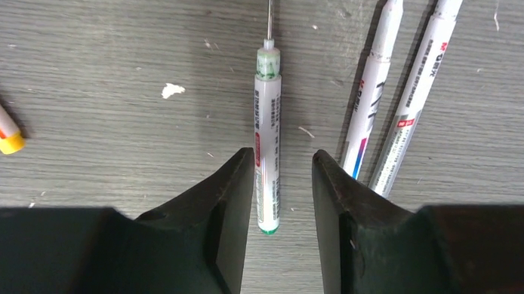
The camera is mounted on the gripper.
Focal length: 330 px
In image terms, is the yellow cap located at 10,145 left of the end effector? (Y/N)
Y.

